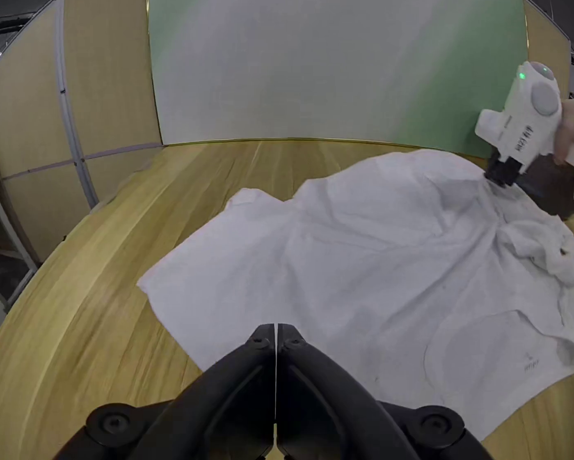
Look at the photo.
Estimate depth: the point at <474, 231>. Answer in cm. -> ~25.4 centimetres
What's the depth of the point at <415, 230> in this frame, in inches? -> ~10.1 inches
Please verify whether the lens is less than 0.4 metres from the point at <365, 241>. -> Yes
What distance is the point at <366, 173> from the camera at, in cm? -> ~35.3 centimetres
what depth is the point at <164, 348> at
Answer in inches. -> ~6.0 inches
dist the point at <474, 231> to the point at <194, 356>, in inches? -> ~13.9 inches
